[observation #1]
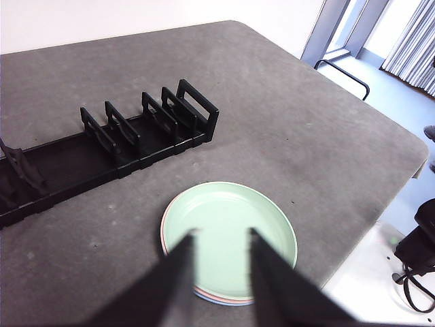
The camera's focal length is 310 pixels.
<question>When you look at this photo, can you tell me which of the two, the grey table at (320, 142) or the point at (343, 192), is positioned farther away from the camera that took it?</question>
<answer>grey table at (320, 142)</answer>
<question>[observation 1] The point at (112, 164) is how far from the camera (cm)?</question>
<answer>53.4</answer>
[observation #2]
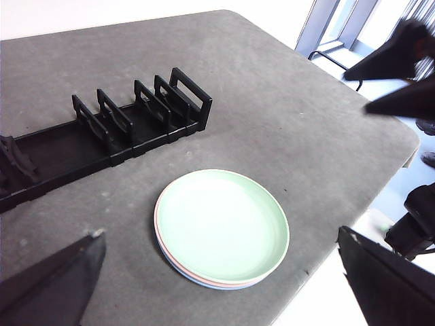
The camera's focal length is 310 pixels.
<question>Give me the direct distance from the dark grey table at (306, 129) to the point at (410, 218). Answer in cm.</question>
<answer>31.1</answer>
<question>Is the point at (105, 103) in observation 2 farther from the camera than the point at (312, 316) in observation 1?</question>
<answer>Yep</answer>
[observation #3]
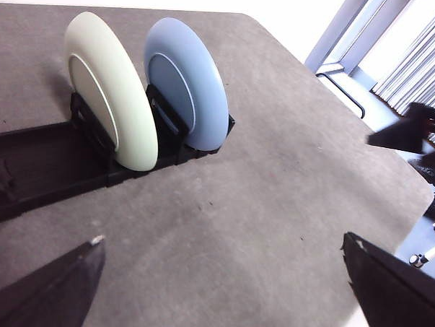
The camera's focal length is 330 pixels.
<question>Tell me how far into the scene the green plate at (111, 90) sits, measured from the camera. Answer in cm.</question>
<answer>33.5</answer>
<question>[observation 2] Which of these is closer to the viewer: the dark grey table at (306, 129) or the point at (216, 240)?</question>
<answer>point at (216, 240)</answer>
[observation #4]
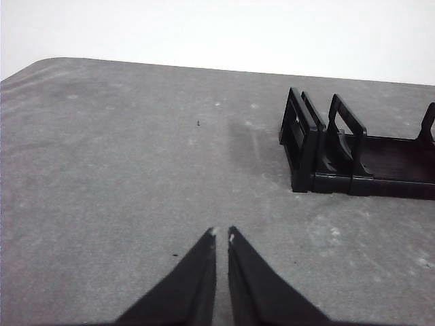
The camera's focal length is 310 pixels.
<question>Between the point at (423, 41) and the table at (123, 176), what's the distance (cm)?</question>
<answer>70.2</answer>
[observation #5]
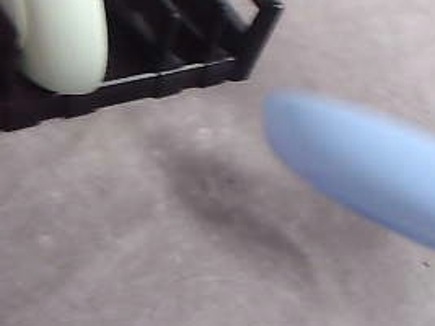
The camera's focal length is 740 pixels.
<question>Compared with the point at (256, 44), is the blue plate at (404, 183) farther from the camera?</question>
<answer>Nope</answer>
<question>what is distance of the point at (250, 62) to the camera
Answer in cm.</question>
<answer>60.5</answer>
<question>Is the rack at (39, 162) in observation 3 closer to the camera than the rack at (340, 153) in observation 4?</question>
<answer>Nope</answer>
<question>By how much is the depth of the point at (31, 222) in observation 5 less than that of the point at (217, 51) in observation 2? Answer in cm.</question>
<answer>44.5</answer>
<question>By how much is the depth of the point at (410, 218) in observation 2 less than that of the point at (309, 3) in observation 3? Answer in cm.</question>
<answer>78.1</answer>
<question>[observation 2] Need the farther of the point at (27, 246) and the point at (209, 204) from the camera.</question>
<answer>point at (209, 204)</answer>
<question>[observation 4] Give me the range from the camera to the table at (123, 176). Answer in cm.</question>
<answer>34.1</answer>
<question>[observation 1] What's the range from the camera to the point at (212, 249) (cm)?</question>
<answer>47.0</answer>
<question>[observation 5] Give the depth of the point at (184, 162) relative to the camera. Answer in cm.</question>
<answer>53.6</answer>
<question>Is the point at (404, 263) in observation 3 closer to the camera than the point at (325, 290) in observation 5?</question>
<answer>Yep</answer>
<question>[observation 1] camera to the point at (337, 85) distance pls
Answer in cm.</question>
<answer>97.7</answer>
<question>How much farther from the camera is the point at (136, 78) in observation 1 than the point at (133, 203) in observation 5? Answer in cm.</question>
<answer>25.1</answer>
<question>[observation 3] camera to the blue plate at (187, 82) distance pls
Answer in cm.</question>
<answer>41.4</answer>
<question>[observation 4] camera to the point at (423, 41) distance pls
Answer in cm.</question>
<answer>67.5</answer>
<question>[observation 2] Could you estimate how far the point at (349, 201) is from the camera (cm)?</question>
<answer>61.7</answer>
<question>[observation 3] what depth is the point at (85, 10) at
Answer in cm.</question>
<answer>71.5</answer>
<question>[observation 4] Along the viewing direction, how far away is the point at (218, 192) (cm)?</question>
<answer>33.2</answer>
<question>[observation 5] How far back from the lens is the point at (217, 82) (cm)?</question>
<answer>60.4</answer>
